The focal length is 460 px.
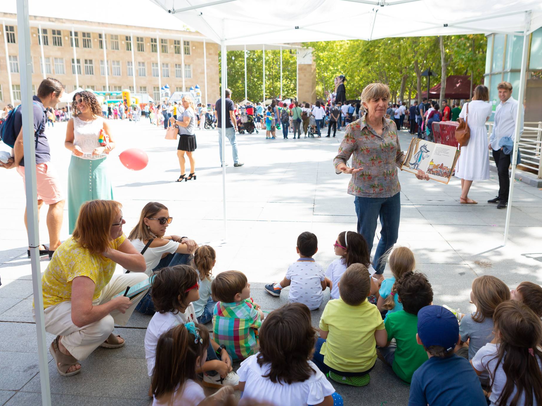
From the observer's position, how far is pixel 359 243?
157 inches

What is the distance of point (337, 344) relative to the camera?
9.89 feet

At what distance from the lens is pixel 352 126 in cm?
432

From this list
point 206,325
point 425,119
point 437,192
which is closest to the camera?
point 206,325

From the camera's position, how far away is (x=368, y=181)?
4.32 m

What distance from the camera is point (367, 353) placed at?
3.00m

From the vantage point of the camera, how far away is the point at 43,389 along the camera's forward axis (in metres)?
2.59

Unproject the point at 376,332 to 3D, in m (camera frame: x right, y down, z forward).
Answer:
(0.71, 0.87, 3.04)

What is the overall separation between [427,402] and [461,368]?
0.26 m

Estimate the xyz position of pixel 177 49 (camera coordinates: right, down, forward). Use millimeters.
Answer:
(-15899, -26287, 78356)

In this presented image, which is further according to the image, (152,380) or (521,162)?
(521,162)

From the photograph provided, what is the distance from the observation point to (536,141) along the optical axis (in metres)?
10.3

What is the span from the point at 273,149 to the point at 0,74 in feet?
212

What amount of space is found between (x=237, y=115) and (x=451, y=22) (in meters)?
23.1

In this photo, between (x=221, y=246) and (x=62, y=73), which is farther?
(x=62, y=73)

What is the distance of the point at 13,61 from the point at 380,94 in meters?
80.7

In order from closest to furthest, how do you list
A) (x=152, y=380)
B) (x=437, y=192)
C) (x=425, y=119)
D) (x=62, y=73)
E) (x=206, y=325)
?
(x=152, y=380)
(x=206, y=325)
(x=437, y=192)
(x=425, y=119)
(x=62, y=73)

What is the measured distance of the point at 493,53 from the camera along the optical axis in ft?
54.7

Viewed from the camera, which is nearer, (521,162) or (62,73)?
(521,162)

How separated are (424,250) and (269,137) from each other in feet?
62.1

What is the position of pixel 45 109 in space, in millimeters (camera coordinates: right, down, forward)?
(-2656, -1101, 5445)

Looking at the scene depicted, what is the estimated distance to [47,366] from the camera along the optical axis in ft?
8.68

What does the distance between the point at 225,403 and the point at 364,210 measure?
9.82 feet
